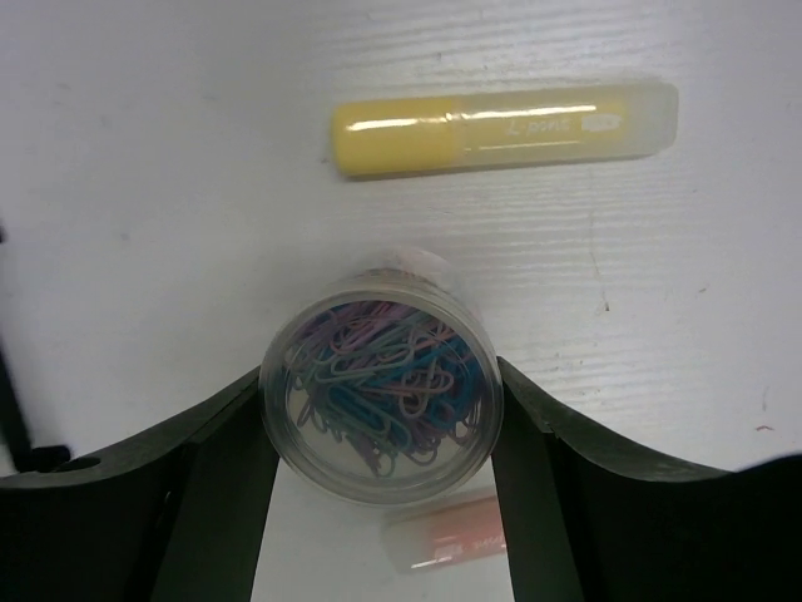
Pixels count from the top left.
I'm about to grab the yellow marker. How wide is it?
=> 2.4 centimetres
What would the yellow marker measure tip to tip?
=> 11.9 centimetres
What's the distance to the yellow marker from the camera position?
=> 16.4 centimetres
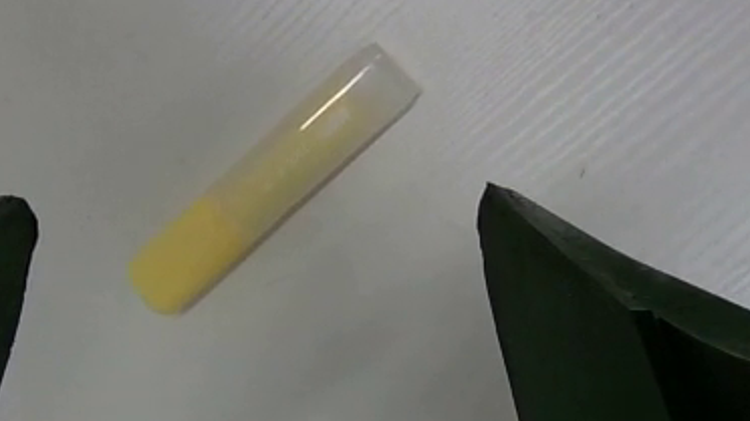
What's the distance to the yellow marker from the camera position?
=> 25.8 centimetres
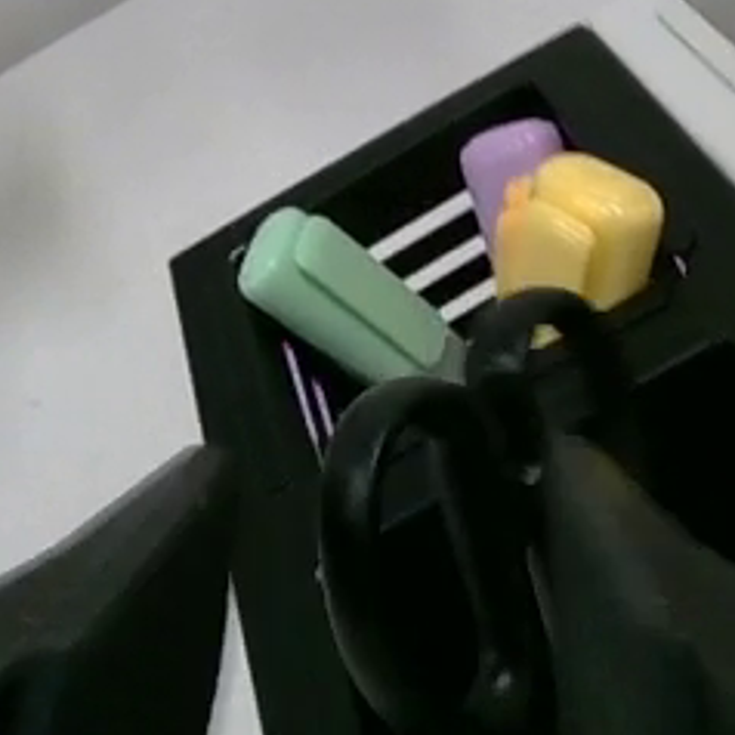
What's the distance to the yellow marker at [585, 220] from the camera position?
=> 19.8 centimetres
